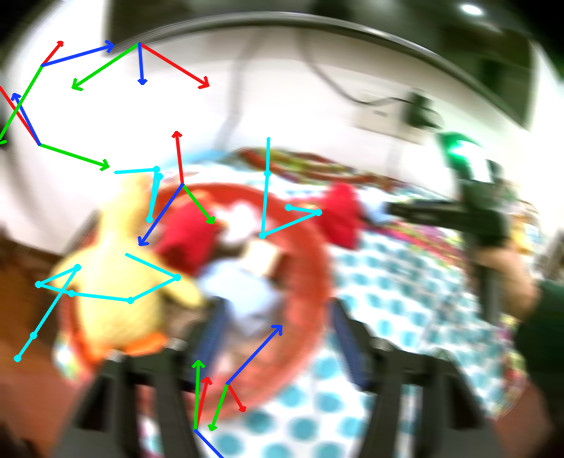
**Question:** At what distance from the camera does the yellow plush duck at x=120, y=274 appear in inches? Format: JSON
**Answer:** {"result_in": 6.0}

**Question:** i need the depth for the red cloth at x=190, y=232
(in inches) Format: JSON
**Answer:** {"result_in": 7.6}

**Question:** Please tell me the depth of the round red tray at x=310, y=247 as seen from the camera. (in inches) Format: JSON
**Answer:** {"result_in": 10.2}

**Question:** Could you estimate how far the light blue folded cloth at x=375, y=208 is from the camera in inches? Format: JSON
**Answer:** {"result_in": 12.3}

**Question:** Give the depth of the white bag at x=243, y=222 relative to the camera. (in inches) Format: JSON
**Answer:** {"result_in": 10.3}

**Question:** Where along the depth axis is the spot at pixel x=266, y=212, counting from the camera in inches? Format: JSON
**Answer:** {"result_in": 12.5}

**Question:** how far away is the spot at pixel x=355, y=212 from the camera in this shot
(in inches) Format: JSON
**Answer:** {"result_in": 11.7}

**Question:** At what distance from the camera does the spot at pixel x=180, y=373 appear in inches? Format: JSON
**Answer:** {"result_in": 2.4}

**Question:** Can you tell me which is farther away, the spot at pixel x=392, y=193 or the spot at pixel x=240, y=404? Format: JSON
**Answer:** {"result": "spot at pixel x=392, y=193"}

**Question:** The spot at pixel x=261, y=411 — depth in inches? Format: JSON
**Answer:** {"result_in": 5.7}

